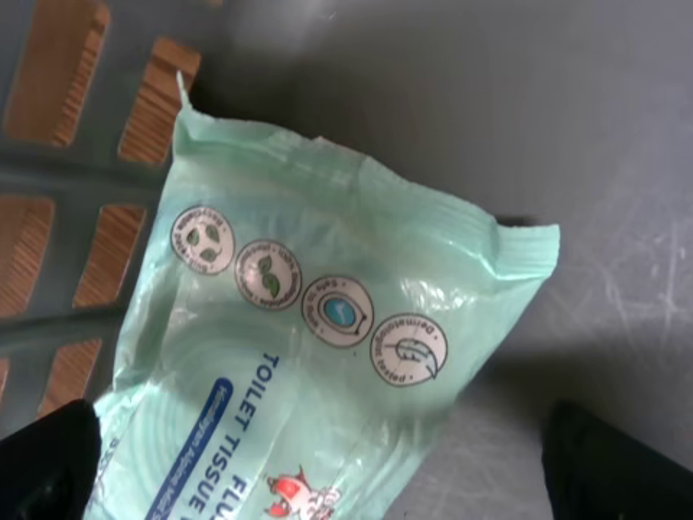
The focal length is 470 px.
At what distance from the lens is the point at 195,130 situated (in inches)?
3.66

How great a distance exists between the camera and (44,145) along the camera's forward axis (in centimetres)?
8.0

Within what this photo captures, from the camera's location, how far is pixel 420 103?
0.338ft

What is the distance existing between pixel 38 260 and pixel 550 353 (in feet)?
0.349

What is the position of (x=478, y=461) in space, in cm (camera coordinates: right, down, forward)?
(3.0, 4.5, 10.7)

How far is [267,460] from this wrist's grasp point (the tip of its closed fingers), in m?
0.013

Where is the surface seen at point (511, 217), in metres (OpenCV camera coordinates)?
(0.034, -0.009, 0.099)

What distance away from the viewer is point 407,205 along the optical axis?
0.086 meters

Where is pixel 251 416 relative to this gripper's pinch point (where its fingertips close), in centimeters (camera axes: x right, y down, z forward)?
(-1.3, -0.1, 0.3)

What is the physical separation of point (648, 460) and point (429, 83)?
0.261 feet

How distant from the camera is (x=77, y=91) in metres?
0.080

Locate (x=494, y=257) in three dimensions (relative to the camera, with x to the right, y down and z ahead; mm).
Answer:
(26, 0, 85)

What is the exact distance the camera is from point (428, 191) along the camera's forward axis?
0.085 m

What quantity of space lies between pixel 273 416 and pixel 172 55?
0.077 metres

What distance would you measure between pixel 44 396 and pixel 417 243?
0.311 ft

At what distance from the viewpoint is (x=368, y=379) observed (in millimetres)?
92

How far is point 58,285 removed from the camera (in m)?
0.096

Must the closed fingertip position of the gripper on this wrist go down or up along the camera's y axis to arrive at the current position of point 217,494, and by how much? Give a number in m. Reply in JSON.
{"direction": "down", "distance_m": 0.018}

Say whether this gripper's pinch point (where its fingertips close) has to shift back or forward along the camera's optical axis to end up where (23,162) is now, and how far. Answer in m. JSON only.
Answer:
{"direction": "back", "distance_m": 0.017}

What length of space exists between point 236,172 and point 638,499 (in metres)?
0.085

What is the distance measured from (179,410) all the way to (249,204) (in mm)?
50

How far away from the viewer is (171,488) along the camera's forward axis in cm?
10.4
